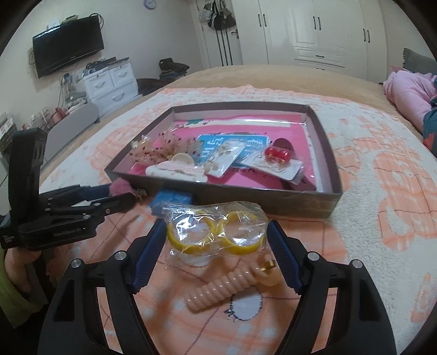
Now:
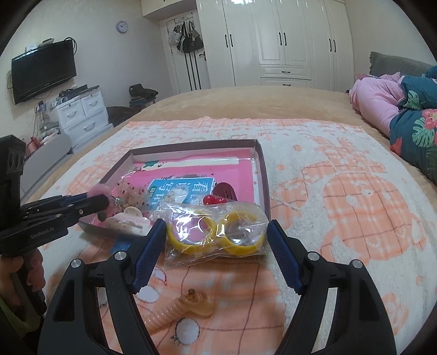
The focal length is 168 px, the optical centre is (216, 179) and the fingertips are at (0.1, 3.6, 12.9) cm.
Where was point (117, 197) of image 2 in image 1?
[160, 148]
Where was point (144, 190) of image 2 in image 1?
[195, 139]
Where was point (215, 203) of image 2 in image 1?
[278, 156]
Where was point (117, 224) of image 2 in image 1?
[162, 171]
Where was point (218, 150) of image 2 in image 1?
[268, 112]
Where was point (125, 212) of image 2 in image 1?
[173, 160]
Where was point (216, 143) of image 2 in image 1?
[266, 104]
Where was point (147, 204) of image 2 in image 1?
[198, 155]
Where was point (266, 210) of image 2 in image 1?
[331, 168]
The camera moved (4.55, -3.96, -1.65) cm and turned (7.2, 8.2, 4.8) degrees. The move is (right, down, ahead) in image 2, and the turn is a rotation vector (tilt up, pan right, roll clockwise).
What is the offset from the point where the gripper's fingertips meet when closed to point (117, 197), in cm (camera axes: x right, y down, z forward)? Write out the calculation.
Match in image 1: (160, 148)
Lens distortion: too large to triangulate
Estimated depth ≈ 24.3 cm
Right of the camera ≈ -16.4 cm
Down from the camera ≈ 3.0 cm
From the fingertips = (right, down, depth) − fingertips = (-16.4, 3.0, 24.3) − (0.1, 3.6, 12.9) = (-16.5, -0.6, 11.4) cm
Is that point where the fingertips would close? no
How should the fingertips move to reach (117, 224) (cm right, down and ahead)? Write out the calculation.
Match in image 1: (162, 171)
Lens distortion: too large to triangulate
Estimated depth ≈ 19.1 cm
Right of the camera ≈ -13.4 cm
Down from the camera ≈ 6.0 cm
From the fingertips = (right, down, depth) − fingertips = (-13.4, 6.0, 19.1) − (0.1, 3.6, 12.9) = (-13.5, 2.4, 6.2) cm
Is that point where the fingertips would close? no
